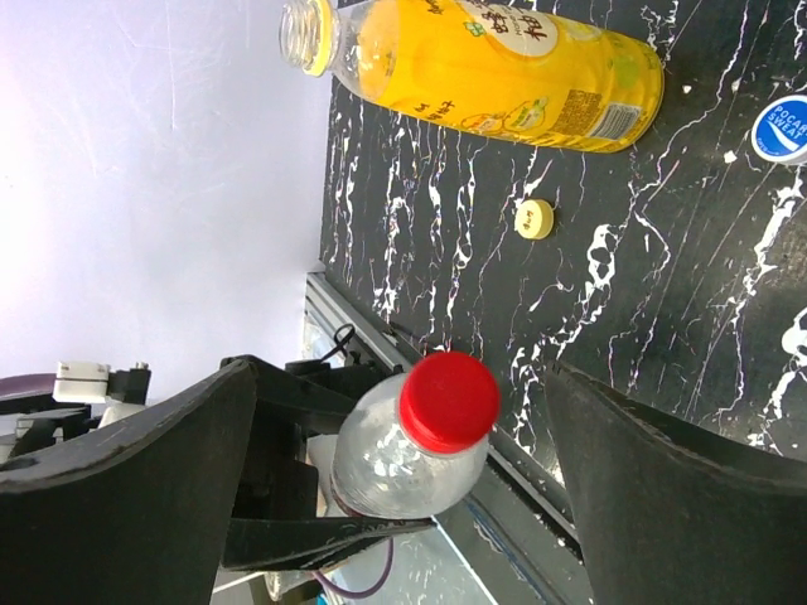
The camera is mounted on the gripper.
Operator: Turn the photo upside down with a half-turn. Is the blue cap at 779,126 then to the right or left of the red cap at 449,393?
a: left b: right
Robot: a
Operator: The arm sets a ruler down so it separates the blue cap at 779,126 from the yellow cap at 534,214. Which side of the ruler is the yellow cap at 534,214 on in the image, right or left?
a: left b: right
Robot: a
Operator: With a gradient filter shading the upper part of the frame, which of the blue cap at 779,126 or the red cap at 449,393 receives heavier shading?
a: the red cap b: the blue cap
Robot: b
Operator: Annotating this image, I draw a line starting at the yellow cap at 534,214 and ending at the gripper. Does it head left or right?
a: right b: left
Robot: b
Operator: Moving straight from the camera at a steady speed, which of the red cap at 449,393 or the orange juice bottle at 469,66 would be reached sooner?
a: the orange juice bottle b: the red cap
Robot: b
